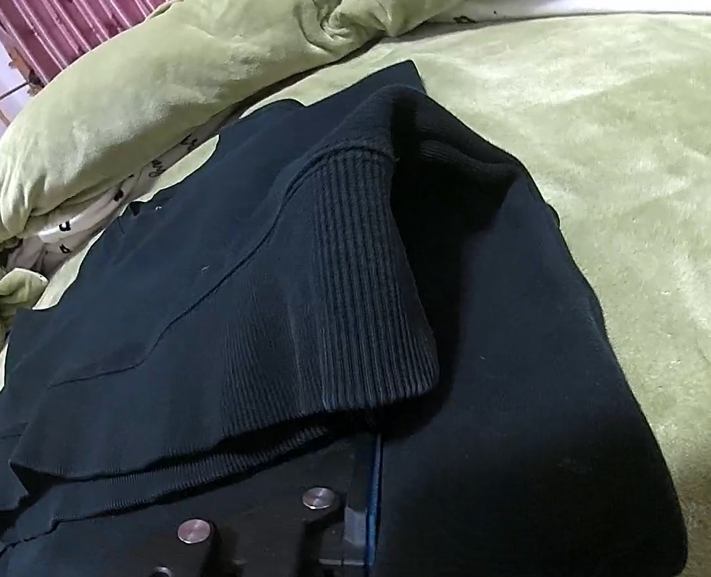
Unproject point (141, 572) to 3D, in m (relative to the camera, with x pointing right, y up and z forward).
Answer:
(-0.041, -0.050, 0.052)

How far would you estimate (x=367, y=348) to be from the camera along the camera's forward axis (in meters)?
0.10

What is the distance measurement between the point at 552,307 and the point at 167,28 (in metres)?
0.57

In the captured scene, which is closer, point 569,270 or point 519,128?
point 569,270

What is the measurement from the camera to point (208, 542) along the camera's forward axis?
63 millimetres

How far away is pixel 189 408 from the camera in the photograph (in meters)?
0.14

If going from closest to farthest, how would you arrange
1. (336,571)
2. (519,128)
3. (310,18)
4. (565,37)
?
1. (336,571)
2. (519,128)
3. (565,37)
4. (310,18)

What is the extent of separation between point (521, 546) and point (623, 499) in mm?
24

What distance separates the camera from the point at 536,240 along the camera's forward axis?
0.12m

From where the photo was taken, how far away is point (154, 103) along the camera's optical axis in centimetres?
41.3

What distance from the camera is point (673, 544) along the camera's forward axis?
0.05 m

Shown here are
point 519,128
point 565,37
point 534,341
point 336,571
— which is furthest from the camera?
point 565,37

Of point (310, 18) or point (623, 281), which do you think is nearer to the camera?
point (623, 281)

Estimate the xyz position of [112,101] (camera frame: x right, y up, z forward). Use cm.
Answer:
(-31.9, 24.5, 40.7)

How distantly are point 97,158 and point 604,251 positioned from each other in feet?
1.82

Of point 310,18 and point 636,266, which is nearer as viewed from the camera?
point 636,266

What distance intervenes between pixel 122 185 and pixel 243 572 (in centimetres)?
57.9

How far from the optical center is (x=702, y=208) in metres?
0.11

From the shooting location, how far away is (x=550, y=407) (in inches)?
3.35

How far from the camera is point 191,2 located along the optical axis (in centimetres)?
43.8

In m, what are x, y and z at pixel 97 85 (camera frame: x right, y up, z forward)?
(-0.351, 0.276, 0.405)

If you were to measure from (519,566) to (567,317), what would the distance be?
7.0cm

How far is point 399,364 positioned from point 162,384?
0.393 feet
